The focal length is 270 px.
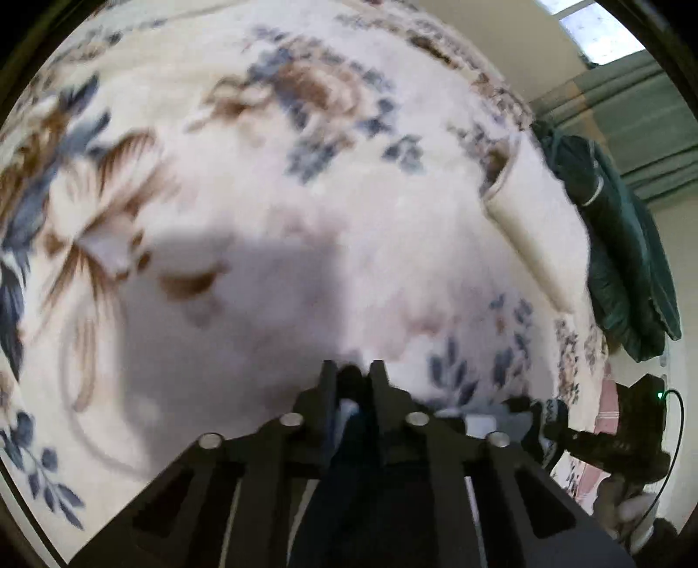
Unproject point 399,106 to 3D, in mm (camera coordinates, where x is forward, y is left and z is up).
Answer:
(237, -52, 208)

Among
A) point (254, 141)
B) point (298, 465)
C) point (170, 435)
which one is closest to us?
point (298, 465)

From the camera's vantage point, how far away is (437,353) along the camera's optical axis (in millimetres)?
175

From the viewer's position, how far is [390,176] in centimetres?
19.6

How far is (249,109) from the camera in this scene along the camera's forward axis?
146mm

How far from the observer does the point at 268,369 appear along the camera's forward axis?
0.122 meters

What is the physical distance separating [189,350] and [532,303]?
34.7cm

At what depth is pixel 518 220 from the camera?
268 mm

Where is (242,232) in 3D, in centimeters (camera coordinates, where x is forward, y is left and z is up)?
(13.0, 5.8, 3.3)

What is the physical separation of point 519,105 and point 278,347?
0.982 m

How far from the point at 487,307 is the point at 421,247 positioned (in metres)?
0.088

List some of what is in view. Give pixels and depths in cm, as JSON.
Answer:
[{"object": "flowery blanket", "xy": [262, 175], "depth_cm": 14.2}]

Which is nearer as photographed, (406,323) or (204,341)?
(204,341)

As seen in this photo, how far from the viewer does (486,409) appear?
192mm

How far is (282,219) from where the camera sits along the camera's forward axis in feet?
0.468

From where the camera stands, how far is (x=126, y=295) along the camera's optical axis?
93mm

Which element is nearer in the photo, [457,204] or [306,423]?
[306,423]

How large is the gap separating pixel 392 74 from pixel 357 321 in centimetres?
31.7
